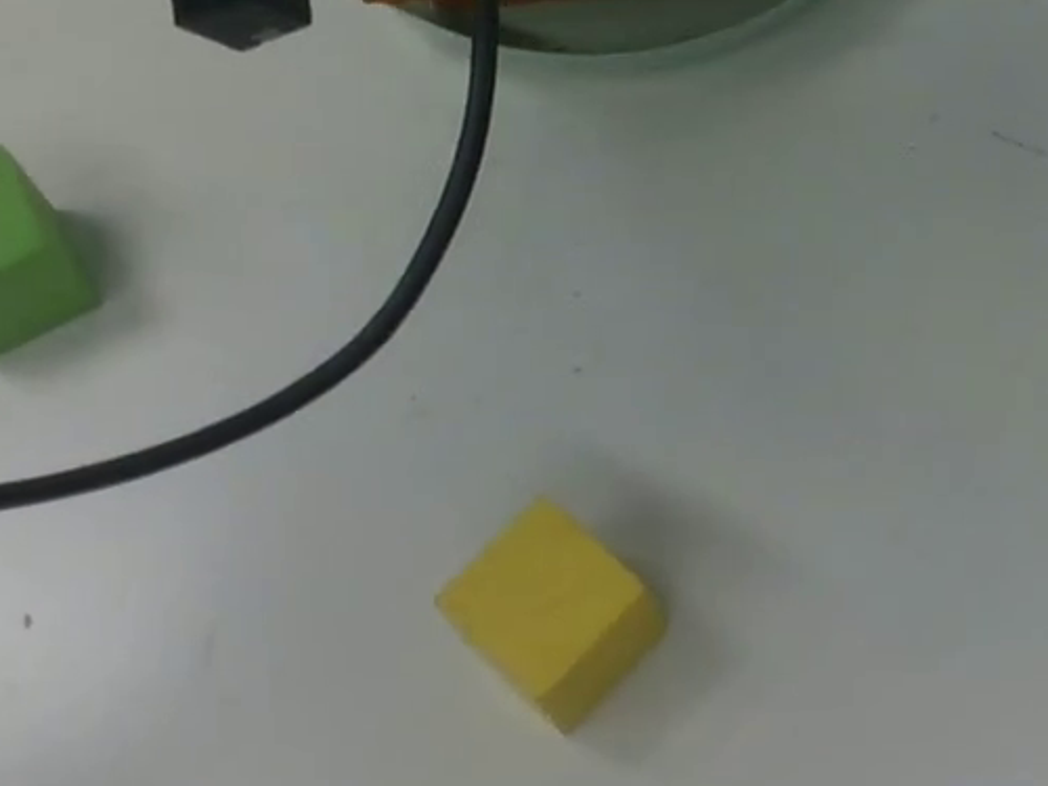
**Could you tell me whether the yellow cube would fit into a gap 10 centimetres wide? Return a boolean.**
true

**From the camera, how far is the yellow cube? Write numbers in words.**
forty-three centimetres

